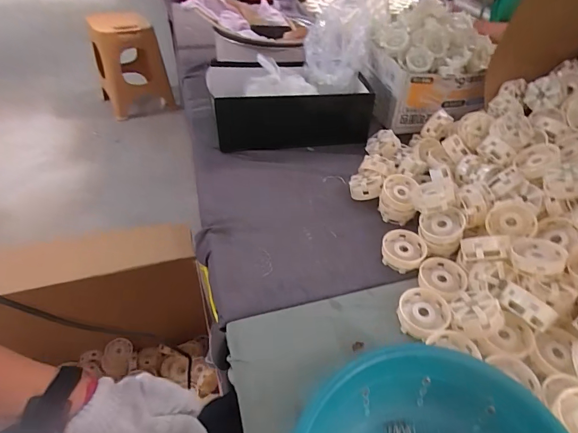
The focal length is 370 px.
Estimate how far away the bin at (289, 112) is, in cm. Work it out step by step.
Endpoints: (212, 104), (374, 104)
Actual span: about 36.8 cm
Apparent span = 374 - 212 = 162 px
Distance from the camera = focal length * actual span / apparent span = 370 * 36.8 / 162 = 84.0 cm
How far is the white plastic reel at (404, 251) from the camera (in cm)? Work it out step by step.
Endpoints: (381, 251), (428, 251)
Actual span: about 7.3 cm
Apparent span = 428 - 381 = 47 px
Distance from the camera = focal length * actual span / apparent span = 370 * 7.3 / 47 = 57.5 cm
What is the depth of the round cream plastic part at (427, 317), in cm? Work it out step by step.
Endpoints: (396, 313), (451, 313)
Actual span: about 7.4 cm
Apparent span = 451 - 396 = 55 px
Distance from the camera = focal length * actual span / apparent span = 370 * 7.4 / 55 = 49.8 cm
